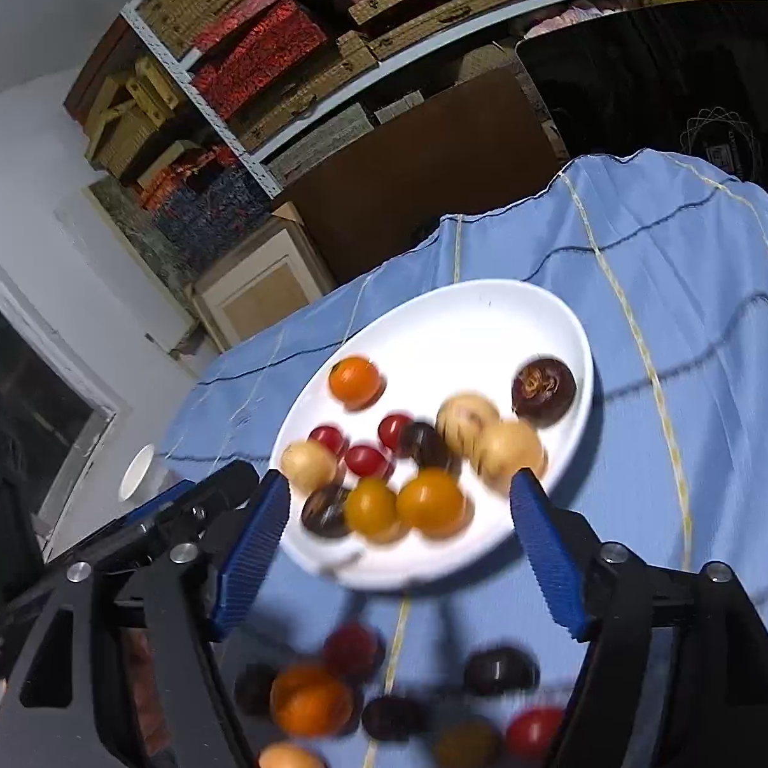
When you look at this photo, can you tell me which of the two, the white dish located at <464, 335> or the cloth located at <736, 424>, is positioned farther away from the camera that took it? The white dish.
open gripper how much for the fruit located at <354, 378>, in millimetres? 45 millimetres.
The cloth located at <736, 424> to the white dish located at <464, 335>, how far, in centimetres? 22.5 centimetres.
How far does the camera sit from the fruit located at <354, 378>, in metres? 0.323 metres.
